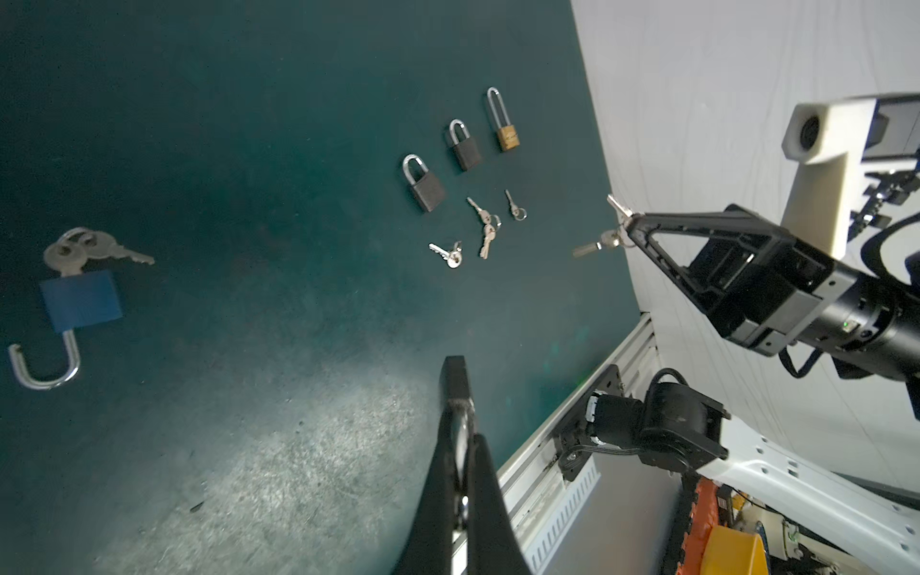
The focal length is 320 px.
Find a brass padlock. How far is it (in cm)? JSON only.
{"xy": [506, 132], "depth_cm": 40.4}
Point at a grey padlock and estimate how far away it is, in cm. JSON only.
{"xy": [429, 192], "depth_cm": 31.4}
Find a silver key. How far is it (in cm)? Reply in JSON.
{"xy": [452, 256], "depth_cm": 33.6}
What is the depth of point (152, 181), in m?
0.191
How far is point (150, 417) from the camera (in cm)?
18.0
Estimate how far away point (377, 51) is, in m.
0.305
